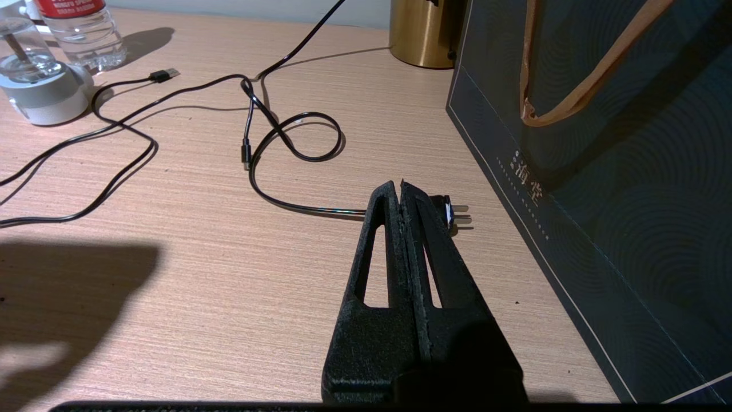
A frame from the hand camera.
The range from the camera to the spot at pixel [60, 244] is 27.9 cm.
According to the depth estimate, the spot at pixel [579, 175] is 22.6 cm from the camera.
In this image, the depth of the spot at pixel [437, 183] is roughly 34.3 cm.
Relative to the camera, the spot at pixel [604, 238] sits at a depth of 21.3 cm.
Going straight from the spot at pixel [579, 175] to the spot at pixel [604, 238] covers 4.0 cm.
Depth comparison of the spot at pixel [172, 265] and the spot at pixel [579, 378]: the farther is the spot at pixel [172, 265].
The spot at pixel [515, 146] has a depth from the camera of 29.2 cm.
